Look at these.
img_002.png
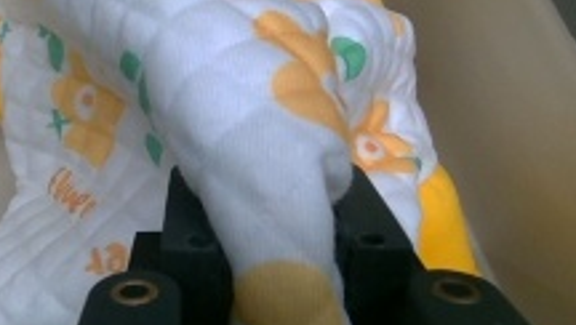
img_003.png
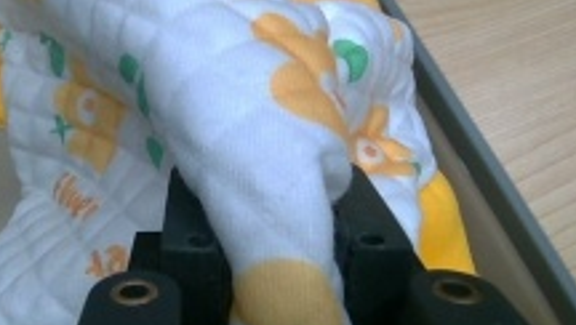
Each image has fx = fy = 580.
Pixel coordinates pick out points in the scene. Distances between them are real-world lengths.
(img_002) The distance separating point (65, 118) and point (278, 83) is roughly 8.0 centimeters.
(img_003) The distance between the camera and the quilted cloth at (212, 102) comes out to 8.5 centimeters.
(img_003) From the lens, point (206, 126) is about 8.3 centimeters away.
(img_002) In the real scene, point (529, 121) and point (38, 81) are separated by 13.4 centimeters, point to point.
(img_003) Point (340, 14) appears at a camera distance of 14.6 centimeters.
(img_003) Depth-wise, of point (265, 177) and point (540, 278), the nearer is point (265, 177).
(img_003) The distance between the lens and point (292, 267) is 7.7 centimeters.
